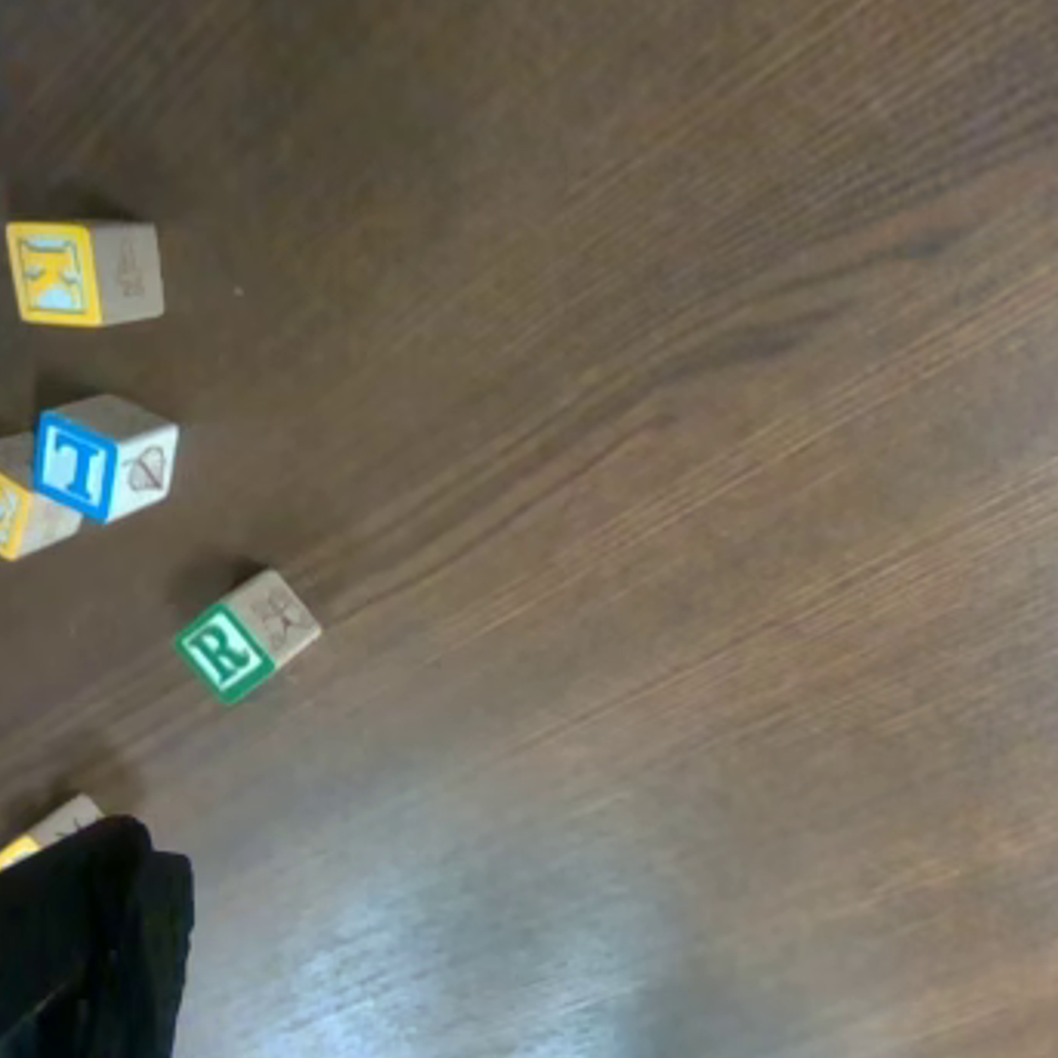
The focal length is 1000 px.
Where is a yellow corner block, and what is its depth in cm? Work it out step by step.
Pixel: (50, 245)
Edges: (47, 225), (61, 325)
Size in the image = sqrt((61 - 47)**2 + (325 - 225)**2) = 101 px
Actual size ~ 3.1 cm
Depth = focal length * actual size / size in the image = 1000 * 3.1 / 101 = 30.7 cm
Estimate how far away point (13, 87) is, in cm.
32.5
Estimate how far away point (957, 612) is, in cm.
31.0
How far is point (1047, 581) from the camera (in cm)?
30.0
